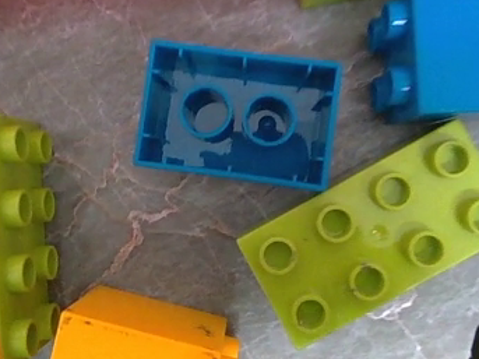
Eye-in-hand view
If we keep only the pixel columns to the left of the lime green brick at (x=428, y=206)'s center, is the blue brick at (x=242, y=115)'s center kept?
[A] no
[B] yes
B
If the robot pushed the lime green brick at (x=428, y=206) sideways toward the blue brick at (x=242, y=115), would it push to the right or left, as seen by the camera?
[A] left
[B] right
A
